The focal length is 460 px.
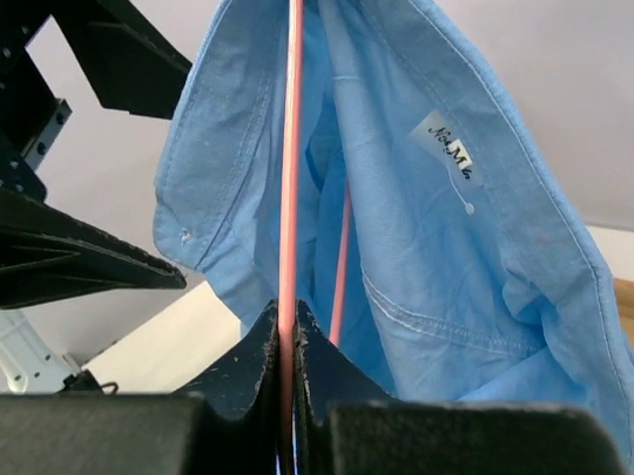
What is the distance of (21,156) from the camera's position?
0.659ft

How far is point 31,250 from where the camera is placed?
0.155 meters

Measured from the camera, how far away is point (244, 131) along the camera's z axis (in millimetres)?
158

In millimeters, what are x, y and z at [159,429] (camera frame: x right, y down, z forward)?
(-11, 14, 32)

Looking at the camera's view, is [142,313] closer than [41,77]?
No

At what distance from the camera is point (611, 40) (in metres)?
0.648

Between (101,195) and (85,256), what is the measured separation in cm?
78.8

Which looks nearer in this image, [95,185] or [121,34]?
[121,34]

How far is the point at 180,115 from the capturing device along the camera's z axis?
150 mm

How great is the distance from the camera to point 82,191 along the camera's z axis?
840 mm

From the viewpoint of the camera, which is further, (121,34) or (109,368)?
(109,368)

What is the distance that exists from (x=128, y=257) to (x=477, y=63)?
5.08 inches

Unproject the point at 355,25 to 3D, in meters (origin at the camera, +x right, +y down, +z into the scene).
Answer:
(0.013, -0.071, 0.154)

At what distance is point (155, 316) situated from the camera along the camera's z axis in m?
0.981

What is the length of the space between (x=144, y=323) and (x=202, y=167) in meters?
0.823

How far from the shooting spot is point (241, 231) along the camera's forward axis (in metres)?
0.166

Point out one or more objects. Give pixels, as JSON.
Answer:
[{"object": "wire", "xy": [292, 135]}]

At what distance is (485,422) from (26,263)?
0.172 metres
